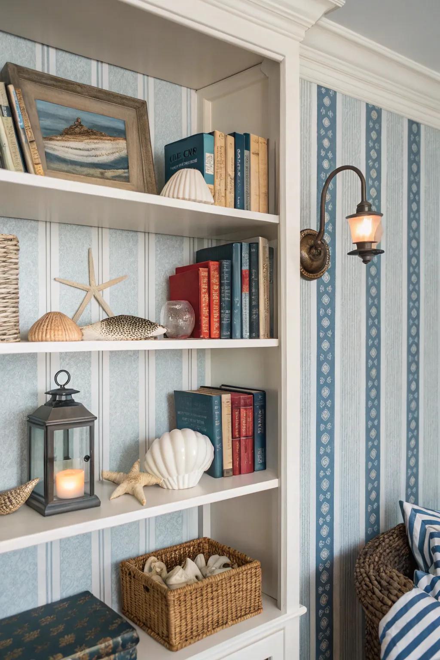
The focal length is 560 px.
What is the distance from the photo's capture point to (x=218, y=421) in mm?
1611

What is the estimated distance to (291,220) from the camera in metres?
1.61

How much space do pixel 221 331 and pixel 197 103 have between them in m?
0.80

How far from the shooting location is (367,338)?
87.4 inches

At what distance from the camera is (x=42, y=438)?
4.49 feet

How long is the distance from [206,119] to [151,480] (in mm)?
1153

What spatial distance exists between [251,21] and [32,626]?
1.63 metres

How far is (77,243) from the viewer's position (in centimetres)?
158

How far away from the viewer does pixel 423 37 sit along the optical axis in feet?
6.62

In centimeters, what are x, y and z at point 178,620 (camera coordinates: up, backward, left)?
(-73, -142, 10)

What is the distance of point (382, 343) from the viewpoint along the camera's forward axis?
229 centimetres

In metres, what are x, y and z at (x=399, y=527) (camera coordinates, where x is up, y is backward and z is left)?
(-0.73, -2.09, -0.67)

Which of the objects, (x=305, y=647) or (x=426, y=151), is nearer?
(x=305, y=647)

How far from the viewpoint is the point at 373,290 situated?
2248 millimetres

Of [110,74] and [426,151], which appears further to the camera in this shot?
[426,151]

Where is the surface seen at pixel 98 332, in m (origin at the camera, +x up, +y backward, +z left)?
(-0.01, -1.38, 0.30)

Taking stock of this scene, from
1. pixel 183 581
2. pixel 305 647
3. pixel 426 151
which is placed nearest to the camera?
pixel 183 581

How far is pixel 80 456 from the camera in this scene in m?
1.40

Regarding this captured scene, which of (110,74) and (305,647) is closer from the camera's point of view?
(110,74)

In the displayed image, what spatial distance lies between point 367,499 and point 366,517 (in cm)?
7

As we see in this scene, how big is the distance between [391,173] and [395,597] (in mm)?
1594

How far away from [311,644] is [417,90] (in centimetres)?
221

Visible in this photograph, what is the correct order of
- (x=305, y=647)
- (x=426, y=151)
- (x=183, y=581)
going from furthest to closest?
(x=426, y=151) → (x=305, y=647) → (x=183, y=581)
